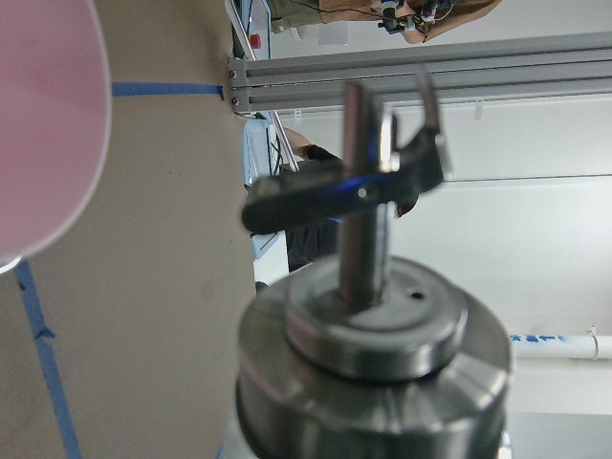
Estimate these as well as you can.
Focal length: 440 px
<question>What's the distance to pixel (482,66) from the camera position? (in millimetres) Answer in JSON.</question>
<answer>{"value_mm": 505}</answer>
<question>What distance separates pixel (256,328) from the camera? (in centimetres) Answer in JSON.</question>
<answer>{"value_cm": 15.0}</answer>
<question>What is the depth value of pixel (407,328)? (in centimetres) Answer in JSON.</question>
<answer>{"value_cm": 12.7}</answer>
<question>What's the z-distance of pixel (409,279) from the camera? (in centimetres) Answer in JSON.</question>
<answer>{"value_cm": 15.2}</answer>
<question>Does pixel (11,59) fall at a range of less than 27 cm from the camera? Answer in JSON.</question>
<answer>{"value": true}</answer>
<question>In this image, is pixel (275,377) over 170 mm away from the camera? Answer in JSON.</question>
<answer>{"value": false}</answer>
